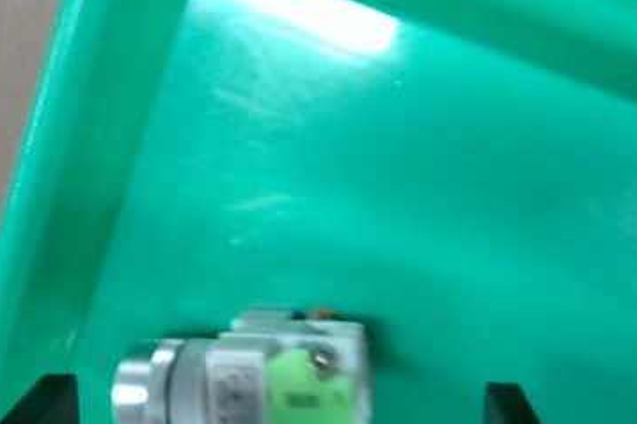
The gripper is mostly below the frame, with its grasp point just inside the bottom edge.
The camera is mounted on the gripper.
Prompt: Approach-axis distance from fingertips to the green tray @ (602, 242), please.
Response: Roughly 1.1 cm ahead of the tips.

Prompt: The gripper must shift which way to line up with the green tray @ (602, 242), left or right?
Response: Confirmed: right.

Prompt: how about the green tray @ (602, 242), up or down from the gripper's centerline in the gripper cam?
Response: In the picture, up.

